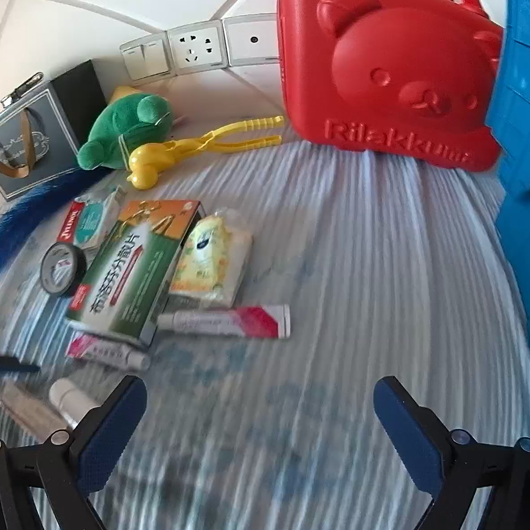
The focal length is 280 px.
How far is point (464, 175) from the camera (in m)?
0.272
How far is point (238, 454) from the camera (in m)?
0.152
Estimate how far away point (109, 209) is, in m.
0.262
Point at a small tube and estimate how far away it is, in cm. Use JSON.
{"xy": [247, 322], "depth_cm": 19.4}
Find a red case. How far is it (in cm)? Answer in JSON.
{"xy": [381, 80], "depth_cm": 18.7}
